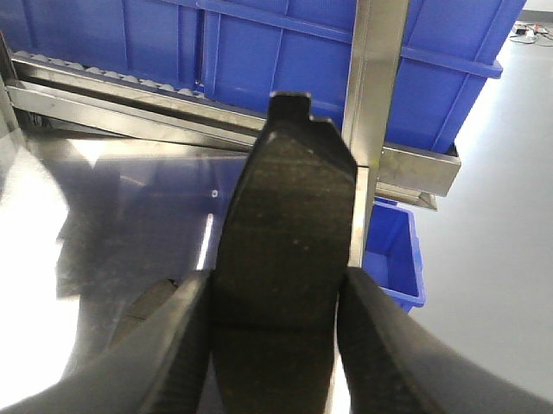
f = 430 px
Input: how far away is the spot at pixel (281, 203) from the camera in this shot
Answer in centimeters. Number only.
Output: 10.7
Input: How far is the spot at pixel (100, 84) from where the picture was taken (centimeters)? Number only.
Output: 73.9
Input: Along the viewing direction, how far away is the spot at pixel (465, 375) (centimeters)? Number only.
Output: 6.9
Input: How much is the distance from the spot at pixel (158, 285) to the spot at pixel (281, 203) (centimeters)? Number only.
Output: 37.5
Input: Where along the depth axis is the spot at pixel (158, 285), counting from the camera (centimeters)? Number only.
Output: 44.7
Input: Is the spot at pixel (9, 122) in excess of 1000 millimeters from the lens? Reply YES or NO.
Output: NO
